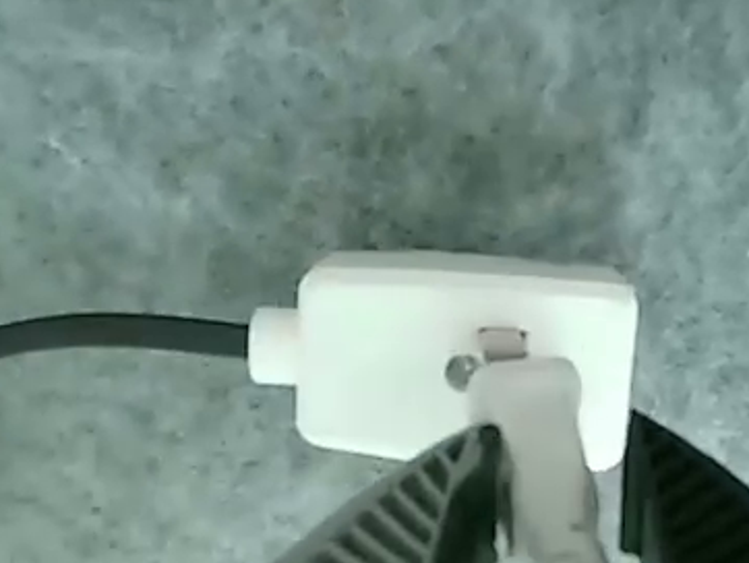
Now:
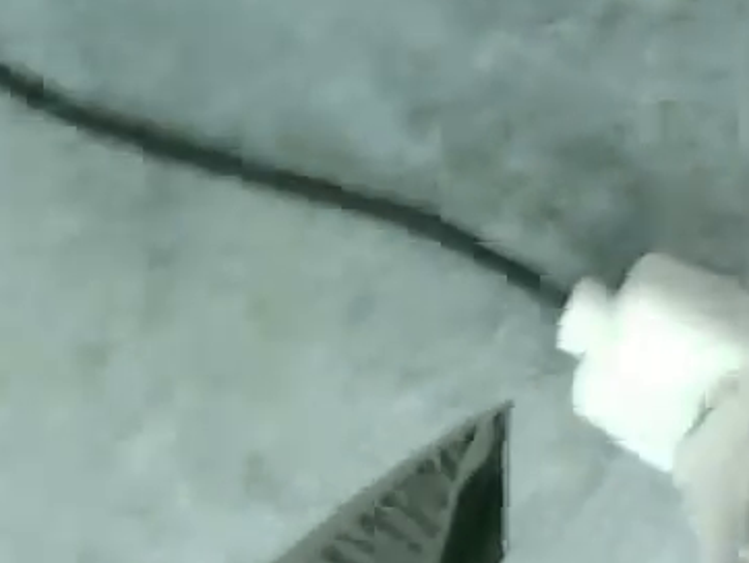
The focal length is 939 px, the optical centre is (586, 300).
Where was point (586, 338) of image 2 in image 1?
moved
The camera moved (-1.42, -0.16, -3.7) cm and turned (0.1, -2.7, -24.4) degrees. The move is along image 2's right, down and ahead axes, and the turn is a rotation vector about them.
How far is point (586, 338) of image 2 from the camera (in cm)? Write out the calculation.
In image 1: it moved, so can't triangulate
Depth ≈ 15.6 cm
